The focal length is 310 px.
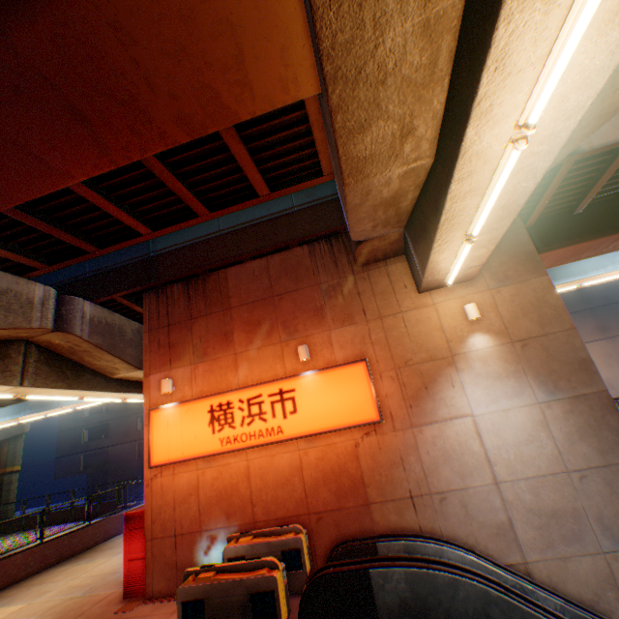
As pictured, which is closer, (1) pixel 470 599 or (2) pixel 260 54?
(2) pixel 260 54

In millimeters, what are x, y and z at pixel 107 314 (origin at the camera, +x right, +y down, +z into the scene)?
(-7834, 207, 12023)

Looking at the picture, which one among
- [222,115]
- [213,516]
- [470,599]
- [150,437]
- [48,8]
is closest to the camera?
[48,8]

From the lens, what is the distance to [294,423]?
27.4 feet

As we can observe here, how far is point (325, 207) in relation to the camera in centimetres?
1050

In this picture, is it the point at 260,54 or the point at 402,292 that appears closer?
the point at 260,54

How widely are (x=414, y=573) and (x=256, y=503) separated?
14.7 feet

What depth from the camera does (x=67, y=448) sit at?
37688 millimetres

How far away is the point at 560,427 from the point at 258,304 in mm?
8426

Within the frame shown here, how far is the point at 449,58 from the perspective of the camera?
345 centimetres

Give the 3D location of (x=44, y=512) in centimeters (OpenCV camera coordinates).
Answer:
(-1145, 874, 1335)

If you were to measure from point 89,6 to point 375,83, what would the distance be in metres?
3.05

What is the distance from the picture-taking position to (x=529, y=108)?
137 inches

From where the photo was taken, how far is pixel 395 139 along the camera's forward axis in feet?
14.3

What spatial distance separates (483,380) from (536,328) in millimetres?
1921

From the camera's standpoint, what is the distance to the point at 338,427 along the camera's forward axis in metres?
8.05

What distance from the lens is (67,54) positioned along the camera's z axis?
3447 millimetres

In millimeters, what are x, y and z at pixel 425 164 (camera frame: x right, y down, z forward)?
(1854, -2320, 4965)

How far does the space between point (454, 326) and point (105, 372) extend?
13.3m

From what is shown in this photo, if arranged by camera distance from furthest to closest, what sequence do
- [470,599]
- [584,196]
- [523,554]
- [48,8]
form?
[584,196] > [523,554] > [470,599] > [48,8]

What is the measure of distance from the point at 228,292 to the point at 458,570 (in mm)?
8760

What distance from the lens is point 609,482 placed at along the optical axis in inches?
263
